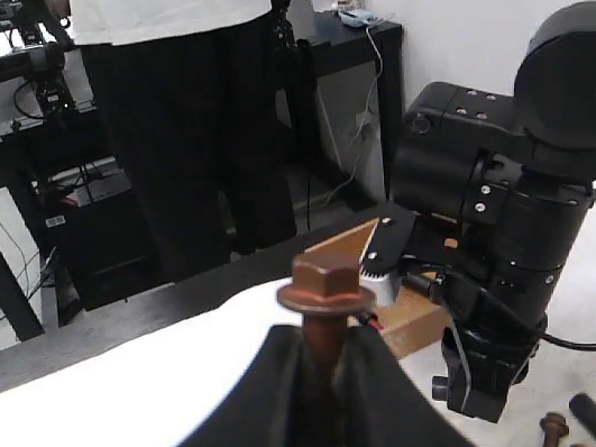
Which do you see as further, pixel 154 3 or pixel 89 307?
pixel 89 307

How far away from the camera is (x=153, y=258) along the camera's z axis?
182.3cm

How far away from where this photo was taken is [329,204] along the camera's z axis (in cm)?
215.5

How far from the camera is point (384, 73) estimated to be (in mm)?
1522

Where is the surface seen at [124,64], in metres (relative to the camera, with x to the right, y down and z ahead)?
(-0.276, -0.253, 0.889)

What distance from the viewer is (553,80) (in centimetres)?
26.0

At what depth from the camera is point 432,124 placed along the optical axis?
30.5 cm

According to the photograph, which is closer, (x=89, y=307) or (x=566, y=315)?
(x=566, y=315)

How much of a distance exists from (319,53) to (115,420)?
1103mm

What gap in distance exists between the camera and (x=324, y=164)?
2.338m

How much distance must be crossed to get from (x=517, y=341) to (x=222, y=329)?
12.55 inches

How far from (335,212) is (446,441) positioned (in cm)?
203.4

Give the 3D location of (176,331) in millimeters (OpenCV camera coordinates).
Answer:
(-125, 112, 581)

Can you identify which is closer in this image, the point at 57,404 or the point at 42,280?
the point at 57,404

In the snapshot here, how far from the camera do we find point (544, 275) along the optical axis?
314 mm

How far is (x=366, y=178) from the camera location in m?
1.998

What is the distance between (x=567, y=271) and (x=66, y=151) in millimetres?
1079
